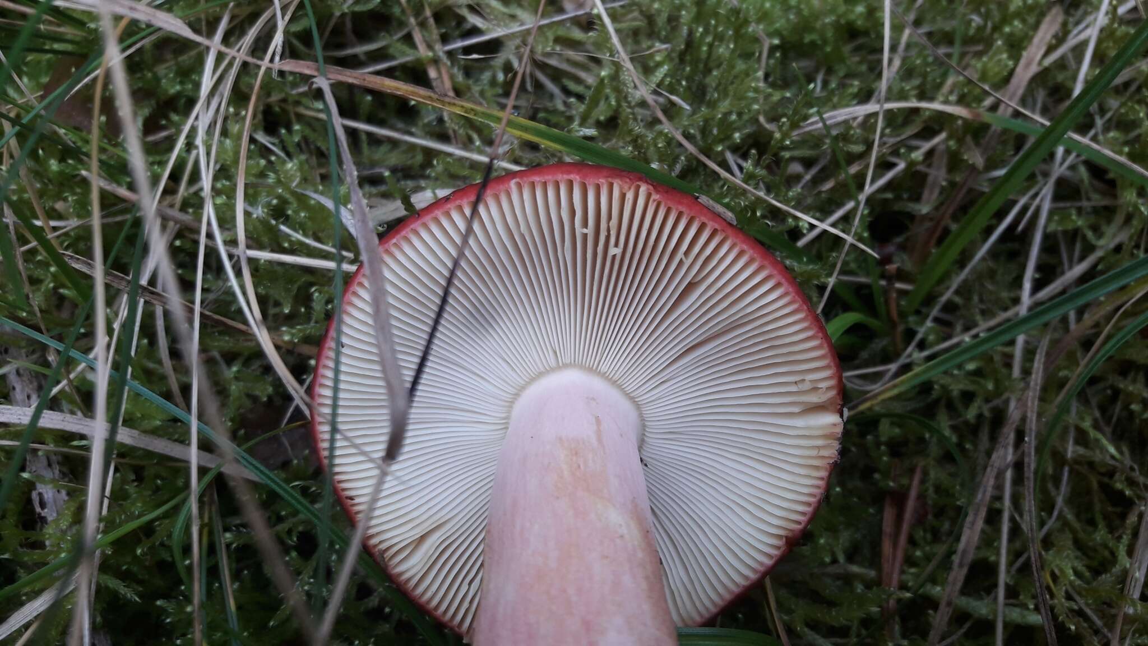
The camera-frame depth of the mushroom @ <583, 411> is 12.5 cm.
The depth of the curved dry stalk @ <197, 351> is 11.4 cm.
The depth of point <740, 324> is 11.8 cm.
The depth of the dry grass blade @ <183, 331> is 9.6 cm.
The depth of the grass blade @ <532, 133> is 13.4 cm.
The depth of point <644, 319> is 12.3 cm.
